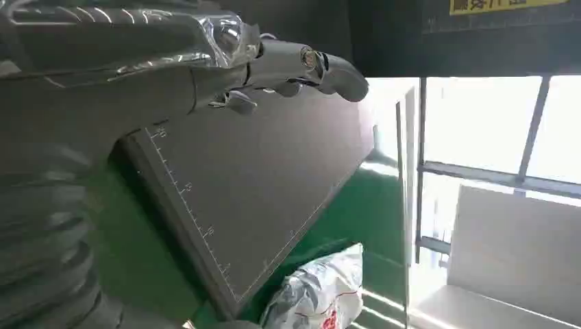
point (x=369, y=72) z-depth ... 38.6 centimetres
